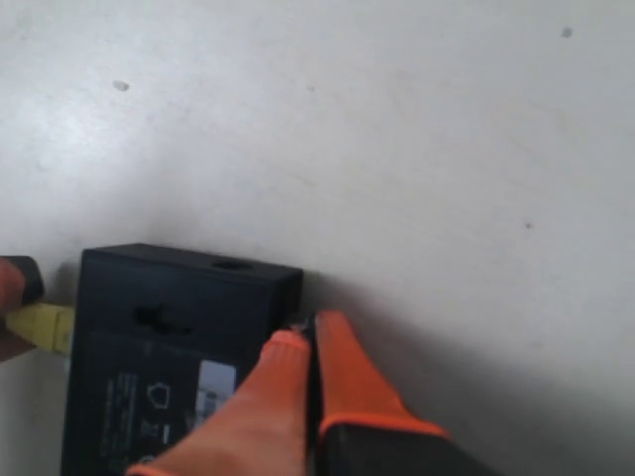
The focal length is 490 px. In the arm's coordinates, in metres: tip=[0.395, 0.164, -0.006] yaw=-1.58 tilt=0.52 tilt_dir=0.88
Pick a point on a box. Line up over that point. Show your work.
Box: pixel (169, 337)
Spot straight below the gripper: (328, 336)
Error right in the image ≈ -0.028 m
Error up in the image ≈ 0.004 m
Image right, in the arm's axes = (cos(yaw), sin(yaw)) = (cos(-1.58), sin(-1.58)) = (-0.009, -1.000)
Image up, in the arm's axes = (-sin(yaw), cos(yaw)) = (1.000, -0.009)
Move = error right × image right + error up × image up = -0.028 × (-0.009, -1.000) + 0.004 × (1.000, -0.009) = (0.004, 0.028) m
New position = tip + move = (0.395, 0.164) + (0.004, 0.028) = (0.399, 0.192) m
Length of the move = √(0.004² + 0.028²) = 0.028 m
Lined up before moving (within 0.02 m)? 0.028 ≥ 0.02, so no
